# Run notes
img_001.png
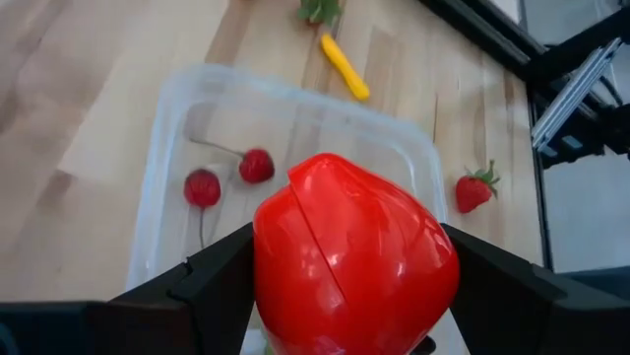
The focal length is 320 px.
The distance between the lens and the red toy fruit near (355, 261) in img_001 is 3.0 inches.
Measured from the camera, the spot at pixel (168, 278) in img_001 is 2.6 inches away.
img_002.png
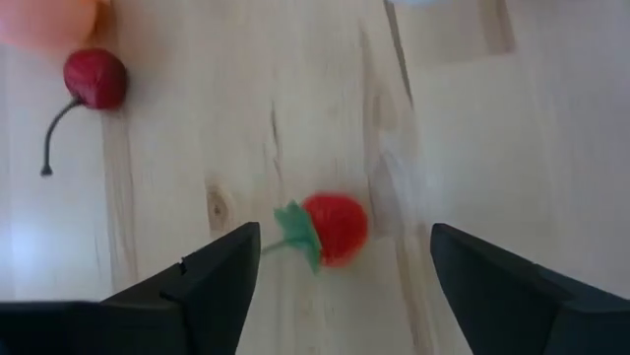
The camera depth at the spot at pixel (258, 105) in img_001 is 9.3 inches.
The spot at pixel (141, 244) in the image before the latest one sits 6.9 inches from the camera.
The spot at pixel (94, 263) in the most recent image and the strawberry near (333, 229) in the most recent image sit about 4.0 inches from each other.
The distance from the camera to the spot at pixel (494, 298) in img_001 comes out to 2.9 inches.
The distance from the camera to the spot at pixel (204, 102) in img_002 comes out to 5.3 inches.
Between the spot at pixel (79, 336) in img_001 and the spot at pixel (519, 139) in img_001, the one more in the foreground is the spot at pixel (79, 336) in img_001.
